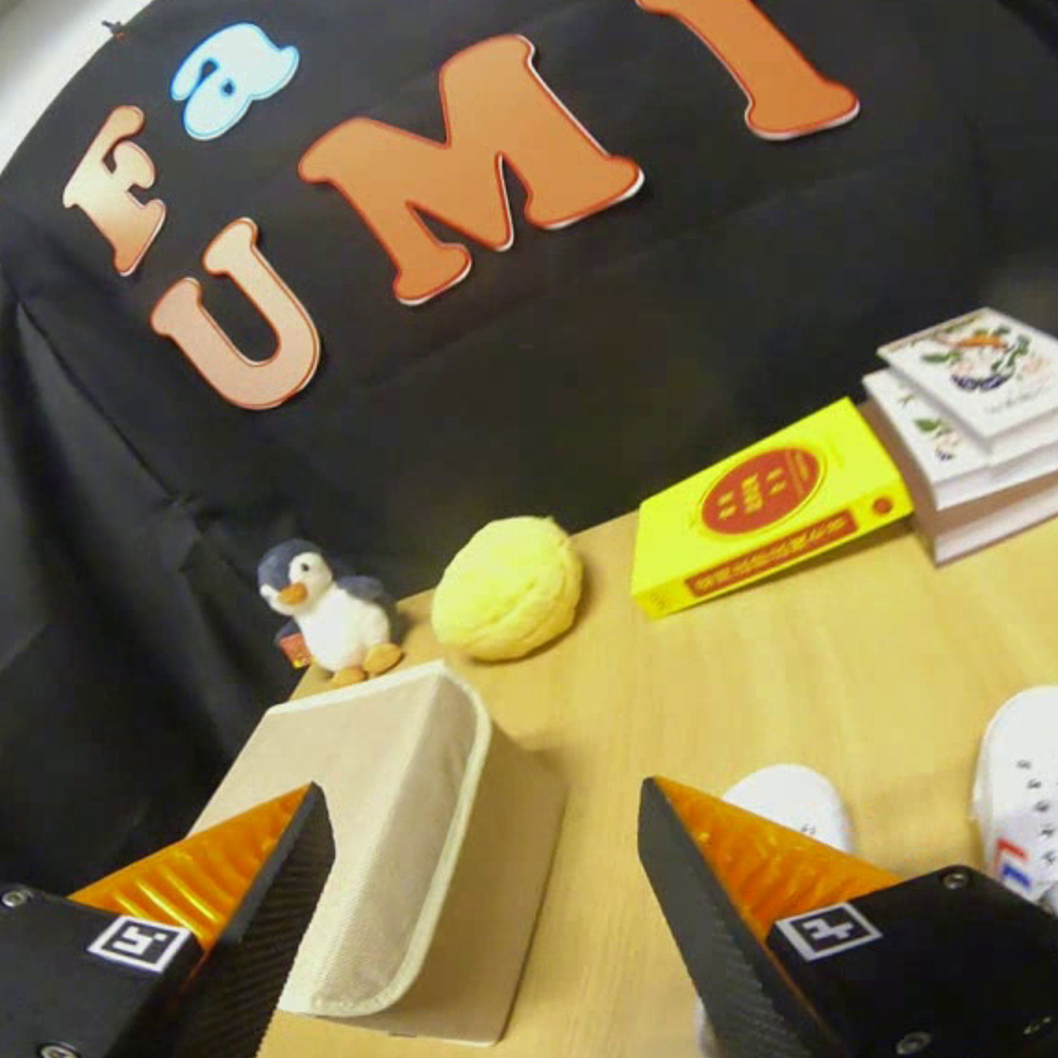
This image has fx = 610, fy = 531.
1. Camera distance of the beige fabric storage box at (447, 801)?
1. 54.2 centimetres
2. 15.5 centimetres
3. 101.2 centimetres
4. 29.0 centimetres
4
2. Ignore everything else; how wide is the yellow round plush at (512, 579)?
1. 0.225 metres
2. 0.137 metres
2
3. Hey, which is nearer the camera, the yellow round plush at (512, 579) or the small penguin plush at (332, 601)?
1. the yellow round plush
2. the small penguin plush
1
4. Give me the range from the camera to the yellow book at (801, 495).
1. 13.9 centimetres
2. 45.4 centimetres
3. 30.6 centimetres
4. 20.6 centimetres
2
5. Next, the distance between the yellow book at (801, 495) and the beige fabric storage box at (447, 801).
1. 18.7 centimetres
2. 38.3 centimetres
2
